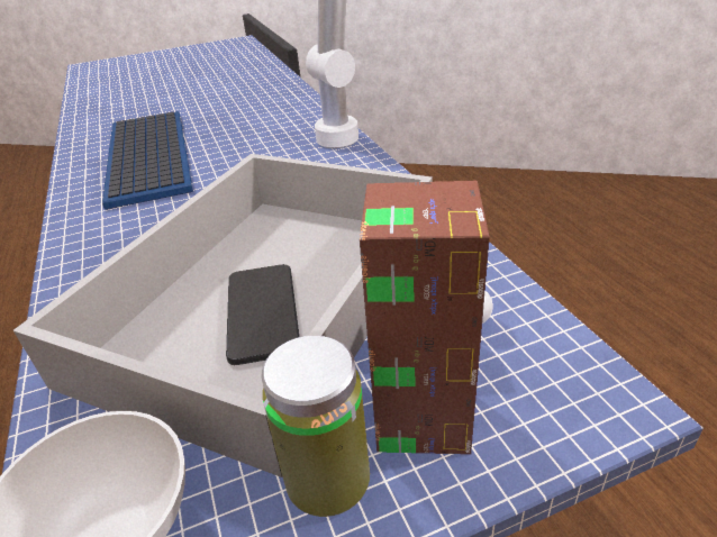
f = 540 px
For this image, is the camera closer to the phone near [260, 313] or not, when compared with point [409, 237]? nope
What's the as-the-crow-flies distance from the keyboard near [146, 161] to the box near [424, 311]? Answer in a sentence. I get 71.8 centimetres.
Range to point [177, 128]? Tell me briefly. Roughly 102.0 centimetres.
Find the distance between the box near [424, 311] and the camera. Tell me briefly. 34.3 centimetres from the camera.
Say how far point [325, 1] is from point [202, 102]. Tell me briefly. Around 46.6 centimetres, point to point.
Judging by depth only, is the jar near [317, 424] nearer to the viewer than the keyboard near [146, 161]? yep
